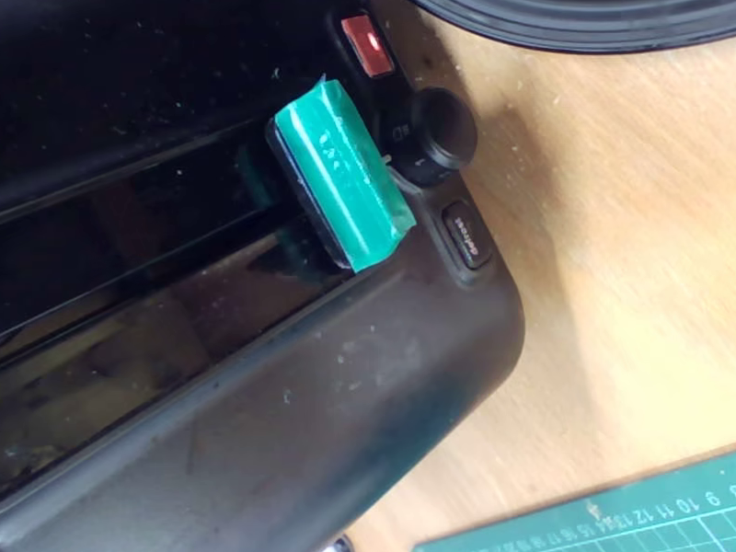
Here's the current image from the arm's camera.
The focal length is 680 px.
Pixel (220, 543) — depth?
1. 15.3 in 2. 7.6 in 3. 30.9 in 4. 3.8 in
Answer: 2
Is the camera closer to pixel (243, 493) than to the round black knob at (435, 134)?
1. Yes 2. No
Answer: 1
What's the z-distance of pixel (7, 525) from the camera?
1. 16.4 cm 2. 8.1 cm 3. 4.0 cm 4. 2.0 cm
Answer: 1
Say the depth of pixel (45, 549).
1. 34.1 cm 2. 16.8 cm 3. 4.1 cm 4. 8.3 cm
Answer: 2
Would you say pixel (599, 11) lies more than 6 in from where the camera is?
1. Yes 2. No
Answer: 1
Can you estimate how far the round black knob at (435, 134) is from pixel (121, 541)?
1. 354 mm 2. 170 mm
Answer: 2
